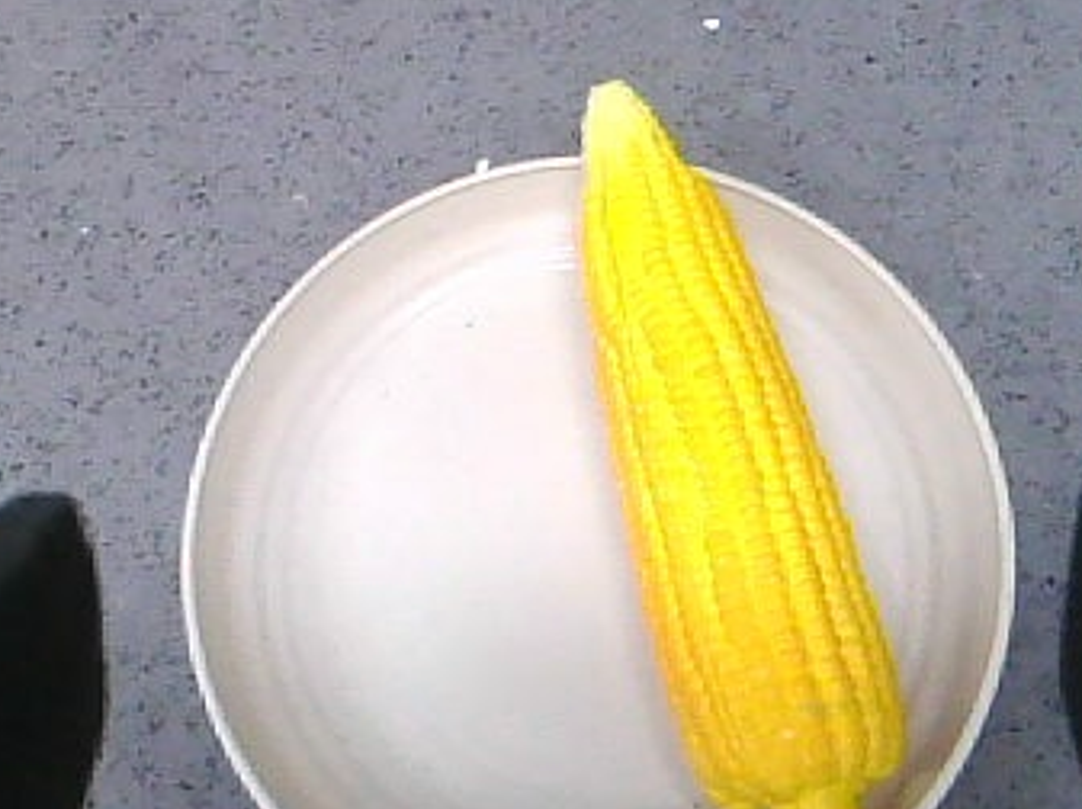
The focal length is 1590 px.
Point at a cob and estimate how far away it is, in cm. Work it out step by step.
Position in the image: (778, 666)
Opposite edges: (623, 507), (817, 447)
Span in the image = √((817 - 623)² + (507 - 447)²) = 203 px
Physical span ≈ 4.6 cm
Depth = focal length × physical span / span in the image = 1590 × 4.6 / 203 = 36.0 cm
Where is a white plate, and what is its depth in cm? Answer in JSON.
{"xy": [418, 643], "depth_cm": 38.3}
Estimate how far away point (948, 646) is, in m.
0.371
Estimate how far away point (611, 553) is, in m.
0.393
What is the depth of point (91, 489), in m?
0.417
